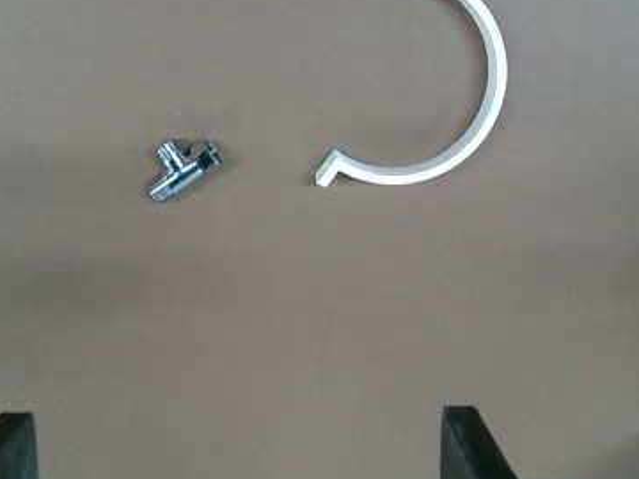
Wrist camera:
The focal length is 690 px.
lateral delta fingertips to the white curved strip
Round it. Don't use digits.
right fourteen centimetres
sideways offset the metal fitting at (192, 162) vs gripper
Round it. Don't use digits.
left six centimetres
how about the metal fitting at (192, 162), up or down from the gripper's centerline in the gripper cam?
up
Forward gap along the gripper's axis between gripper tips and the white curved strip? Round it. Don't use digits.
thirty-five centimetres
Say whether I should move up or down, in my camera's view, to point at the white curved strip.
up
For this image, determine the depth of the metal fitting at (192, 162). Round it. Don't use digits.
fifty-one centimetres
